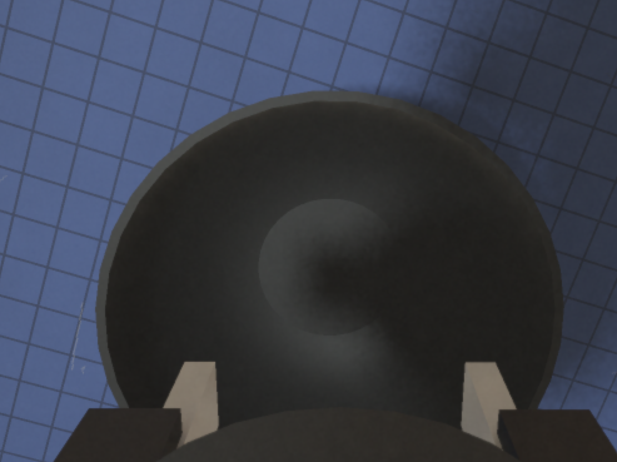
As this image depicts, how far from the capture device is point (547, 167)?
25.5 centimetres

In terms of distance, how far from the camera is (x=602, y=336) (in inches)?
10.77

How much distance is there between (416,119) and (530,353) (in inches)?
3.61

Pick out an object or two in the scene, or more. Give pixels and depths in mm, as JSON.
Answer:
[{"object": "bowl", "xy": [329, 264], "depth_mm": 263}]

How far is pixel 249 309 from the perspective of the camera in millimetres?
267

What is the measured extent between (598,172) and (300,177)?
0.404 ft

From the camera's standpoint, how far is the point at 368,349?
0.270m

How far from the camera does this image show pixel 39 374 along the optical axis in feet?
0.927

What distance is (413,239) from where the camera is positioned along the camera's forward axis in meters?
0.258

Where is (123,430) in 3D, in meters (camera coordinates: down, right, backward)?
(0.034, -0.032, -0.114)

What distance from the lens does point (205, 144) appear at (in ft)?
0.674

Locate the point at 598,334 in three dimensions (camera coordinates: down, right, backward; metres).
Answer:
(0.046, 0.128, -0.274)

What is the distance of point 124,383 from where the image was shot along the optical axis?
8.47 inches

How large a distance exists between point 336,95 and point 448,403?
0.428 feet
